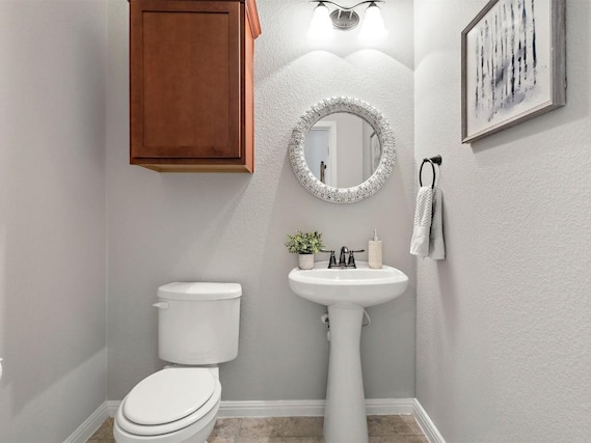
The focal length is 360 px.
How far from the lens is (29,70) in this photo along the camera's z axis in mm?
1423

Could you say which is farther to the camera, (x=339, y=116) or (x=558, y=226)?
(x=339, y=116)

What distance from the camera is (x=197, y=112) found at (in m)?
1.61

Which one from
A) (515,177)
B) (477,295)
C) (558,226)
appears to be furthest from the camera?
(477,295)

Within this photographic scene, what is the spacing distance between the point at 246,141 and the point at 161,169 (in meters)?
0.53

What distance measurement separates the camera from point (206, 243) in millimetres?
1996

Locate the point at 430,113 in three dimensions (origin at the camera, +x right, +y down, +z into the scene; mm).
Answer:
(666, -532, 1788)

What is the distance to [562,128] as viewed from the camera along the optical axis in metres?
0.92

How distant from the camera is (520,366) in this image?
3.55ft

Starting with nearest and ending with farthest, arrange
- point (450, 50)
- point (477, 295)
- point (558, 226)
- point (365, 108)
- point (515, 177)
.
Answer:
1. point (558, 226)
2. point (515, 177)
3. point (477, 295)
4. point (450, 50)
5. point (365, 108)

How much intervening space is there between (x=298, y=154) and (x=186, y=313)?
3.26ft

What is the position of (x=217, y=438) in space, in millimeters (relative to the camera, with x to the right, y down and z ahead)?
(-391, 1091, 1834)

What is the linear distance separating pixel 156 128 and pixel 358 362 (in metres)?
1.43

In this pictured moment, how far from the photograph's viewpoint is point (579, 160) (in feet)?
2.85

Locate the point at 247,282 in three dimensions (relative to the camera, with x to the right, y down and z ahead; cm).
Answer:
(-26, 34, 200)

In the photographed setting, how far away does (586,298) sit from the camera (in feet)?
2.77

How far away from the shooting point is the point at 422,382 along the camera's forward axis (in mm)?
1928

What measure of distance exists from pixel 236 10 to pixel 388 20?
0.91m

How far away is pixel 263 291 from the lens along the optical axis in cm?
201

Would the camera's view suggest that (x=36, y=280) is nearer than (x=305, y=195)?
Yes

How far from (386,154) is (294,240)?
686mm

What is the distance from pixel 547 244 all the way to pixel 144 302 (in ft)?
6.14
